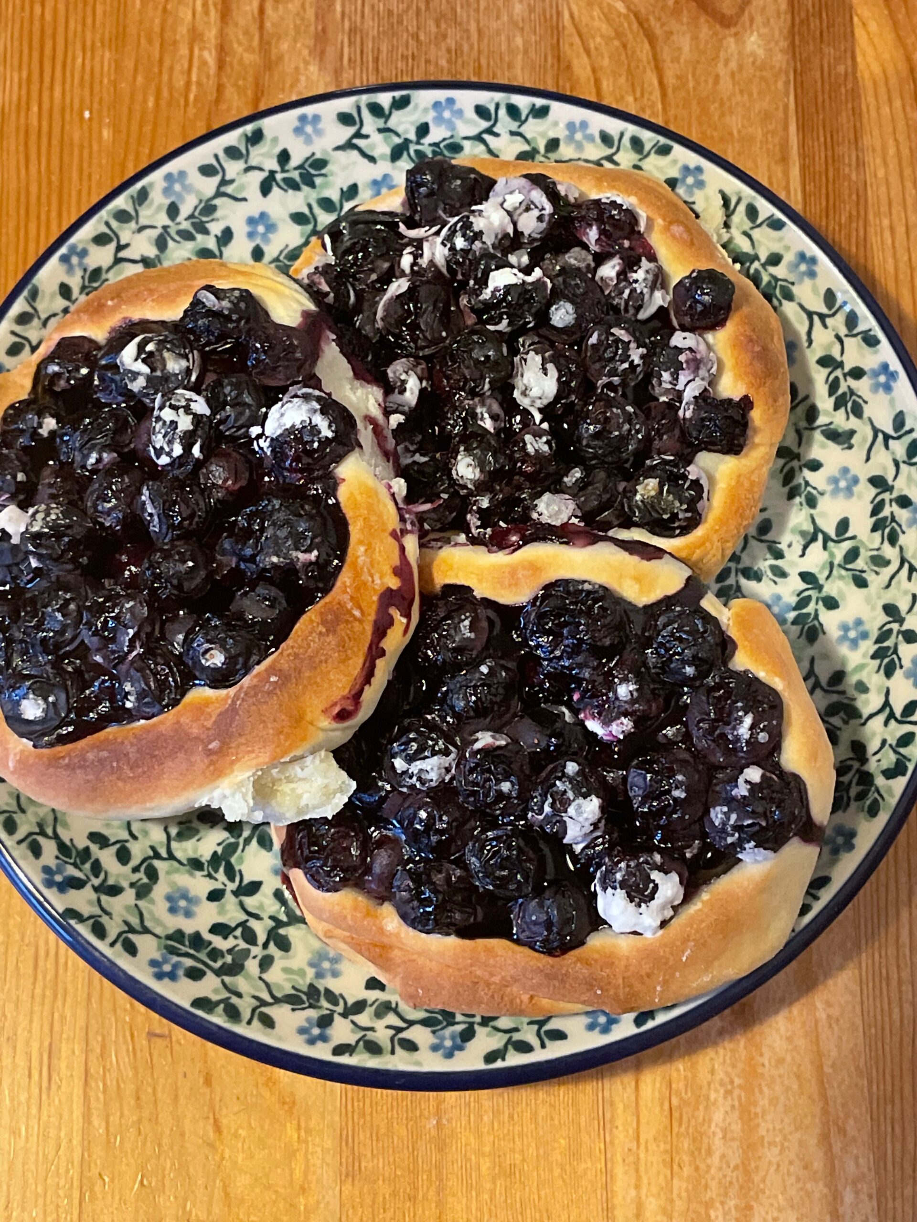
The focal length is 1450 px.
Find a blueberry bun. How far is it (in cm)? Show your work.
Location: (573, 790)
Edges: (309, 921), (798, 672)
Size in the image = sqrt((798 - 309)**2 + (921 - 672)**2) = 549 px
Physical size ~ 10.4 cm
Depth = focal length * physical size / size in the image = 1450 * 10.4 / 549 = 27.5 cm
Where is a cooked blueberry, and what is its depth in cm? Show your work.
Location: (289, 539)
Edges: (224, 538), (346, 542)
Size in the image = sqrt((346 - 224)**2 + (542 - 538)**2) = 122 px
Physical size ~ 2.2 cm
Depth = focal length * physical size / size in the image = 1450 * 2.2 / 122 = 26.1 cm
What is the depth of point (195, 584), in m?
0.264
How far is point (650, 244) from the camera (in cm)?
30.3
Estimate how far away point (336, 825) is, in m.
0.283
